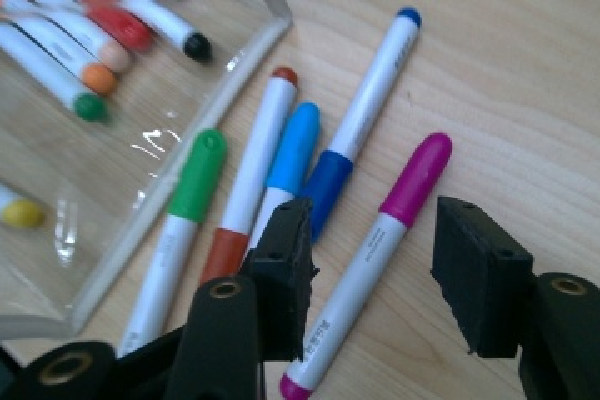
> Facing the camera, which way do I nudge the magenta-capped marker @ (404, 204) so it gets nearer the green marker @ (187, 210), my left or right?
right
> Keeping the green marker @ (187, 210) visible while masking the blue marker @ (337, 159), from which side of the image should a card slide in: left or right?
right
